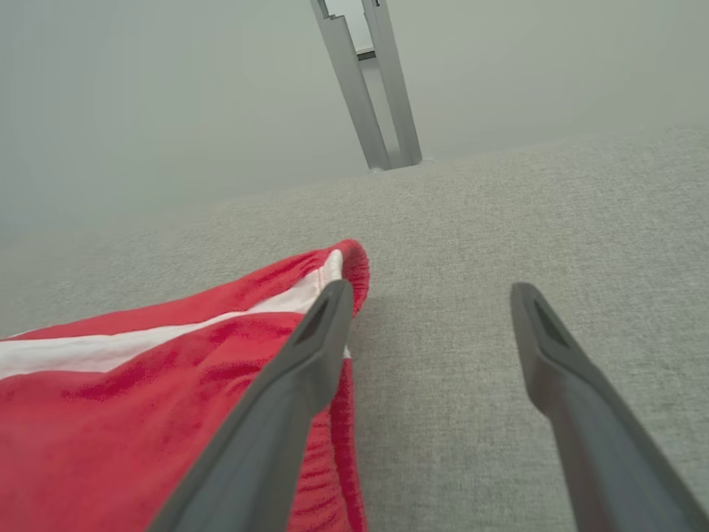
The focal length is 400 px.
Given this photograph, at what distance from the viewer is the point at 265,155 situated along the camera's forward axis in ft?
2.296

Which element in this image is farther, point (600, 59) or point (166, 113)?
point (166, 113)

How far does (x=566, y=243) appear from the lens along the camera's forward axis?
203 millimetres

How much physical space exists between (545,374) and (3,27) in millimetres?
887

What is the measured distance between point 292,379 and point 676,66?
66.9cm

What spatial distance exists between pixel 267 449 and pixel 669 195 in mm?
255

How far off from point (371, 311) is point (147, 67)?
628 mm

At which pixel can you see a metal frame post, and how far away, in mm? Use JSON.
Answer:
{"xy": [372, 66], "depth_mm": 580}

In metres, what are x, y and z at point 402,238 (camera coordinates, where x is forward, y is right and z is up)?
(0.255, 0.031, 0.018)

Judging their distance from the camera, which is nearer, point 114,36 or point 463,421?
point 463,421

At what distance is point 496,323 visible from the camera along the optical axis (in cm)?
17.8

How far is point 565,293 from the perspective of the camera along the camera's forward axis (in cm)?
17.8

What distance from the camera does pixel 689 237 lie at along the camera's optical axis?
18.0cm

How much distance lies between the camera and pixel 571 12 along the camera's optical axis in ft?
1.540

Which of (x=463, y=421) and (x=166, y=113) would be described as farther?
(x=166, y=113)

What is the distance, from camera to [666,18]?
446 millimetres

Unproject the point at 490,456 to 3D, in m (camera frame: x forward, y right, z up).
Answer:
(0.137, 0.048, -0.067)

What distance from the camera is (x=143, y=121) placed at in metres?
0.705
